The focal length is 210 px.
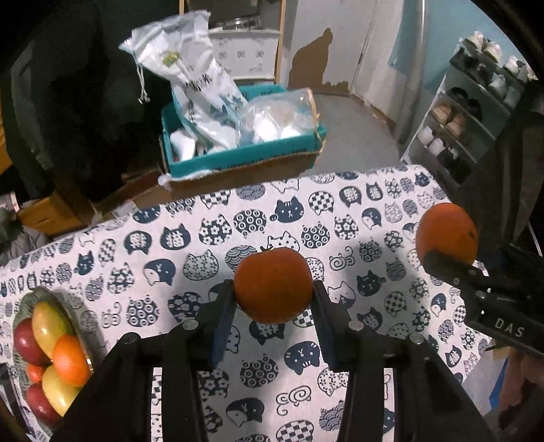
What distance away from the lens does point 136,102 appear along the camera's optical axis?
340 millimetres

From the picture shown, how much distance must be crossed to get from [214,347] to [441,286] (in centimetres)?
35.2

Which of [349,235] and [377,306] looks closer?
[377,306]

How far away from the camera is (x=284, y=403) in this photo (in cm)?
15.9

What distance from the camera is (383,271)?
26.4cm

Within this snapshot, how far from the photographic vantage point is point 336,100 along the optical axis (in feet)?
4.666

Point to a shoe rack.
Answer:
(469, 119)

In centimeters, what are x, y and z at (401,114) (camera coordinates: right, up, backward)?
(85.8, 72.3, -108.2)

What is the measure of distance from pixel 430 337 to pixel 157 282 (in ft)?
1.208

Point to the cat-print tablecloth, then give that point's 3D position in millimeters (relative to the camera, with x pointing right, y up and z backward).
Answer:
[191, 225], at (-101, -5, -250)

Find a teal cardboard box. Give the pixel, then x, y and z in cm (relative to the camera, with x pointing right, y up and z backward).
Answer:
(239, 157), at (-6.3, 12.4, -39.3)

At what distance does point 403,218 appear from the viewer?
1.029 feet

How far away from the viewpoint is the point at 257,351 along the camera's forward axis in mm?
192

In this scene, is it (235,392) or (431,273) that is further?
(235,392)

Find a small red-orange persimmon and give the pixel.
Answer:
(273, 286)

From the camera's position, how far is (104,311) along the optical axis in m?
0.172

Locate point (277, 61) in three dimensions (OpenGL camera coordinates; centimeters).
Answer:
(1.6, 49.0, -51.2)

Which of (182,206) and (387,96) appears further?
(387,96)

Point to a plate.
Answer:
(24, 308)

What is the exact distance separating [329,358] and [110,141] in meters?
0.601

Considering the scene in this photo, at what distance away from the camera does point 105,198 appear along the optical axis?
561mm

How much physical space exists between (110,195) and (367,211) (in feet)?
2.434
